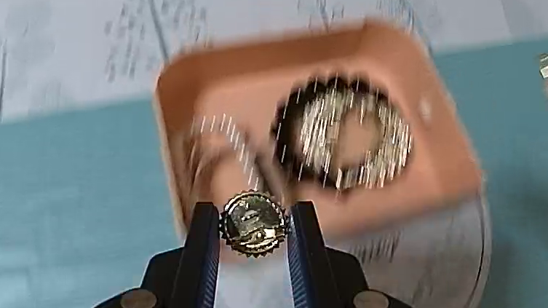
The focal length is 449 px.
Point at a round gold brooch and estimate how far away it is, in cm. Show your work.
Position in the image: (253, 229)
Endpoints: (228, 201), (276, 248)
Size in pixels = √((276 − 228)² + (248 − 201)²) = 67 px
Physical size ≈ 2.0 cm
Distance from the camera = focal length × physical size ÷ size in pixels = 449 × 2.0 ÷ 67 = 13.4 cm
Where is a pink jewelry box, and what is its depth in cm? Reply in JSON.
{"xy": [455, 145], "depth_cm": 26.1}
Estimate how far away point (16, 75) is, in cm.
30.6
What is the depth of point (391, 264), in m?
0.259
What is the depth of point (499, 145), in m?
0.308
